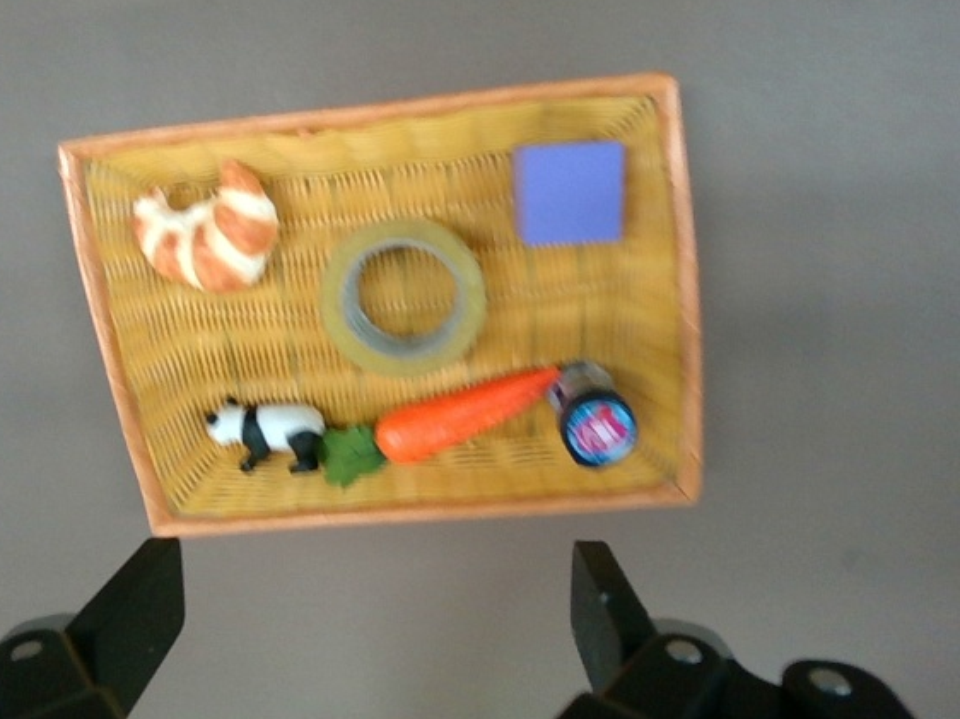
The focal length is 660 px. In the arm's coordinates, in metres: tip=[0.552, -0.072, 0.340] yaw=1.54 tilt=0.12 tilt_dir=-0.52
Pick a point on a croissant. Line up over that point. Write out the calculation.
Croissant: pixel (214, 245)
Spot straight below the gripper: (430, 325)
Error right in the picture: about -0.143 m
Error up in the picture: about 0.066 m
Picture right, in the arm's axes = (cos(yaw), sin(yaw)) = (cos(1.54), sin(1.54)) = (0.031, 1.000)
Picture up, in the arm's axes = (-sin(yaw), cos(yaw)) = (-1.000, 0.031)
Move = error right * picture right + error up * picture up = -0.143 * (0.031, 1.000) + 0.066 * (-1.000, 0.031) = (-0.070, -0.141) m
Goal = tip + move = (0.552, -0.072) + (-0.070, -0.141) = (0.482, -0.213) m
Length of the move = sqrt((-0.070)^2 + (-0.141)^2) = 0.157 m
Lined up already (within 0.02 m)? 0.157 >= 0.02, so no
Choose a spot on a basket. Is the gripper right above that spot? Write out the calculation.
Basket: pixel (339, 169)
Spot straight below the gripper: (430, 325)
Error right in the picture: about -0.064 m
Error up in the picture: about 0.115 m
Picture right, in the arm's axes = (cos(yaw), sin(yaw)) = (cos(1.54), sin(1.54)) = (0.031, 1.000)
Picture up, in the arm's axes = (-sin(yaw), cos(yaw)) = (-1.000, 0.031)
Move = error right * picture right + error up * picture up = -0.064 * (0.031, 1.000) + 0.115 * (-1.000, 0.031) = (-0.117, -0.060) m
Goal = tip + move = (0.552, -0.072) + (-0.117, -0.060) = (0.435, -0.132) m
Length of the move = sqrt((-0.117)^2 + (-0.060)^2) = 0.131 m
Lined up (within 0.02 m)? 0.131 >= 0.02, so no
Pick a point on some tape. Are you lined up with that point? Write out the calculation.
Tape: pixel (381, 352)
Spot straight below the gripper: (430, 325)
Error right in the picture: about -0.033 m
Error up in the picture: about -0.011 m
Picture right, in the arm's axes = (cos(yaw), sin(yaw)) = (cos(1.54), sin(1.54)) = (0.031, 1.000)
Picture up, in the arm's axes = (-sin(yaw), cos(yaw)) = (-1.000, 0.031)
Move = error right * picture right + error up * picture up = -0.033 * (0.031, 1.000) + (-0.011) * (-1.000, 0.031) = (0.010, -0.033) m
Goal = tip + move = (0.552, -0.072) + (0.010, -0.033) = (0.562, -0.105) m
Length of the move = sqrt(0.010^2 + (-0.033)^2) = 0.034 m
Lined up (within 0.02 m)? 0.034 >= 0.02, so no
